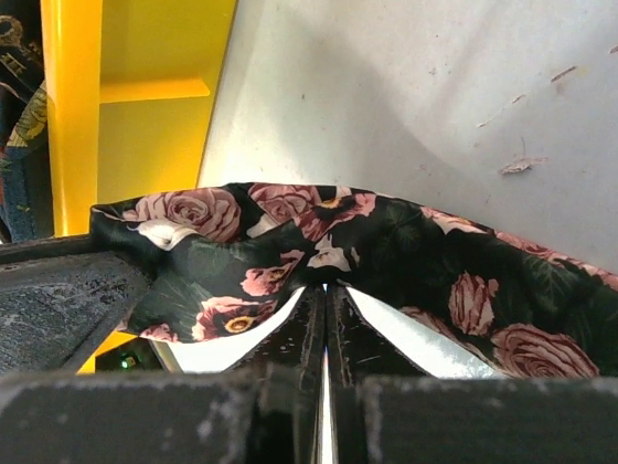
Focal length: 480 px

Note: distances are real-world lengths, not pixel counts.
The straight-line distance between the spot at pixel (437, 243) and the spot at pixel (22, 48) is 5 in.
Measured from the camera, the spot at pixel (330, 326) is 4 in away.
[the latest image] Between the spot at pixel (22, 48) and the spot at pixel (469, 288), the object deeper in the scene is the spot at pixel (22, 48).
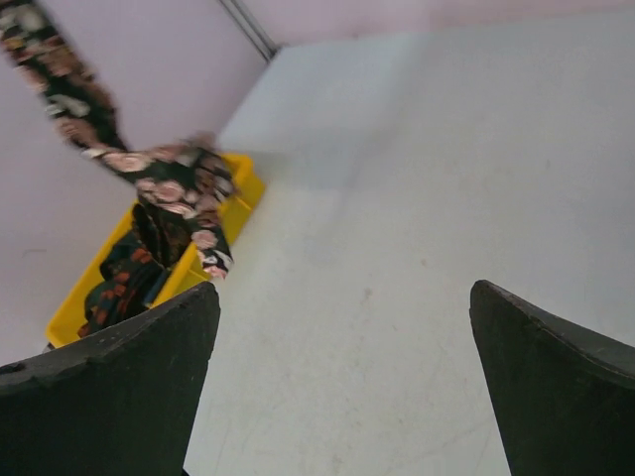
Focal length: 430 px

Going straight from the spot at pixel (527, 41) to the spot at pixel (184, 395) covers 24 in.
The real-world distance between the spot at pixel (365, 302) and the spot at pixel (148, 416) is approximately 15 in.
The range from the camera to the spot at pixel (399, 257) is 19 in.
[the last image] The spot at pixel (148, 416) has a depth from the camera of 4 in.
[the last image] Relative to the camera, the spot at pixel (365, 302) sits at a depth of 18 in.
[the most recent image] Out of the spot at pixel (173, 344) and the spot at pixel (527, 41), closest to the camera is the spot at pixel (173, 344).
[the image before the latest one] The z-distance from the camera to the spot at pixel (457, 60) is 4 in.
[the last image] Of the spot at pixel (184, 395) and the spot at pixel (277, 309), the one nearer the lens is the spot at pixel (184, 395).
